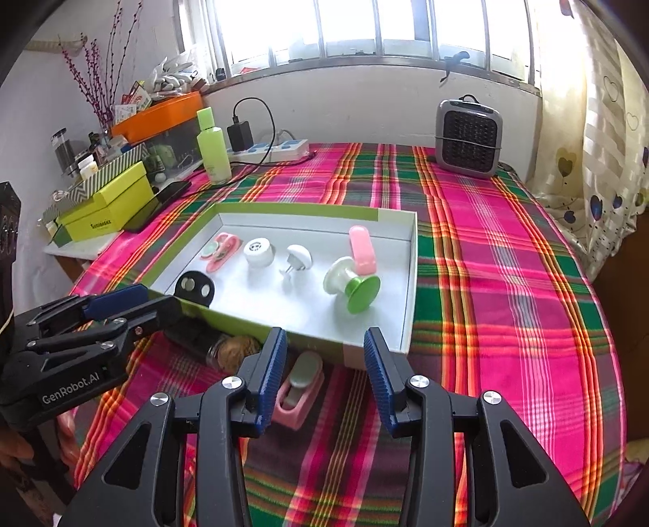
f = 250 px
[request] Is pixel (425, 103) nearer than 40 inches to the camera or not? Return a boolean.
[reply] true
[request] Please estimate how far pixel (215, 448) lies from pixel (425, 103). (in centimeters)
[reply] It's about 67.8 centimeters.
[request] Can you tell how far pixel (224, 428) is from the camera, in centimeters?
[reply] 5.6 centimeters or so.
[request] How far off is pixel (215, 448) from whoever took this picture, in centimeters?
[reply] I'd estimate 4.8 centimeters.
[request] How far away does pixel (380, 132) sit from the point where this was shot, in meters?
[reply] It's 0.551 meters away.
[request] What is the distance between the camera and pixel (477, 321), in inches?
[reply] Approximately 6.7 inches.
